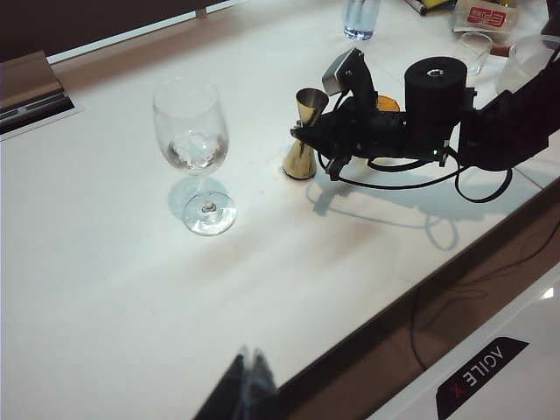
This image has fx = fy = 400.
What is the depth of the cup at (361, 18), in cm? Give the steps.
Physical size ~ 6.0 cm
Endpoints: (346, 16), (375, 21)
Apparent size = sqrt((375 - 346)**2 + (21 - 16)**2) = 29 px
Distance = focal length * physical size / apparent size = 400 * 6.0 / 29 = 82.8 cm
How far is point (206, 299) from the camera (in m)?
0.49
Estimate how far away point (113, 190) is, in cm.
57.9
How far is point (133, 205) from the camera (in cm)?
56.5
